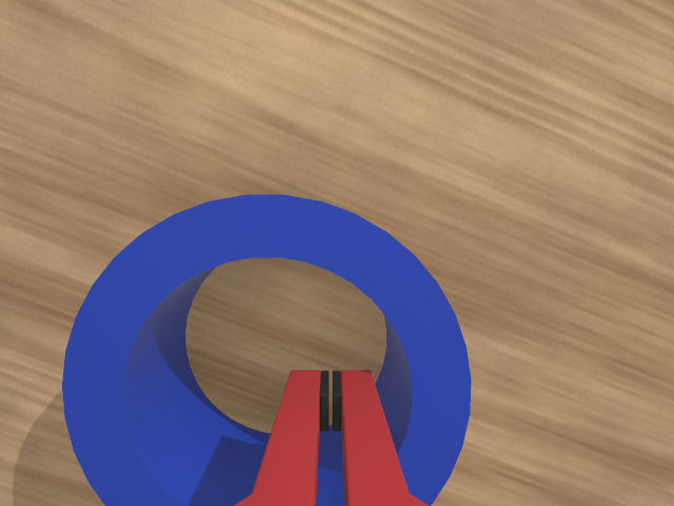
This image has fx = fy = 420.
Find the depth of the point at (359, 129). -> 150 mm.
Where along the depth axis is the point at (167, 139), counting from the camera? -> 149 mm.
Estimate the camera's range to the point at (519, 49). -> 148 mm.
